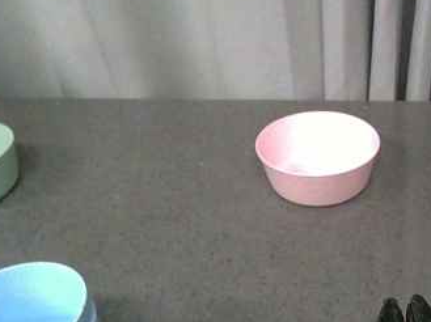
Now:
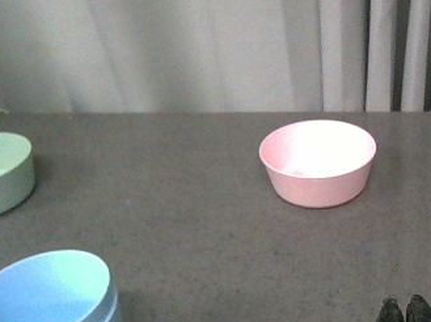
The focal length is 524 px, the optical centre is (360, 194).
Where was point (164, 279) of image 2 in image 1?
[153, 283]
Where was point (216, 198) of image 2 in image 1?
[210, 194]
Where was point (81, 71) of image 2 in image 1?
[70, 54]
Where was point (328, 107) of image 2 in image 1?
[329, 95]
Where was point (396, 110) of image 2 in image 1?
[401, 99]
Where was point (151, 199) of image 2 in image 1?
[141, 194]
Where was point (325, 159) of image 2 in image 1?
[326, 152]
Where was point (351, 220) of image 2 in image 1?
[353, 220]
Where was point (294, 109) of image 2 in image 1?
[293, 96]
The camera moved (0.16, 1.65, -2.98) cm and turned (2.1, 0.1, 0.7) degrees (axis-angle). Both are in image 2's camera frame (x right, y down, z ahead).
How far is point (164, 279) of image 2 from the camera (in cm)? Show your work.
Match in image 1: (153, 283)
Lens distortion: small
Corrected for the turn = (153, 283) rotated by (-2.1, -0.1, -0.7) degrees = (152, 306)
Disparity in y = 306 − 279 = 27 px
Pixels from centre = 306 − 194 = 112 px
Depth = (focal length × move down − pixels from centre × move ahead) ÷ disparity = (524 × 1.65 − 112 × (-2.98)) ÷ 27 = (864.6 − (-333.76)) ÷ 27 = 1198.36 ÷ 27 = 44.4 cm
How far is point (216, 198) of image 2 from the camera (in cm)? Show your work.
Match in image 1: (210, 194)
Lens distortion: small
Corrected for the turn = (210, 194) rotated by (-2.1, -0.1, -0.7) degrees = (209, 215)
Disparity in y = 215 − 198 = 17 px
Pixels from centre = 215 − 194 = 21 px
Depth = (focal length × move down − pixels from centre × move ahead) ÷ disparity = (524 × 1.65 − 21 × (-2.98)) ÷ 17 = (864.6 − (-62.58)) ÷ 17 = 927.18 ÷ 17 = 54.5 cm
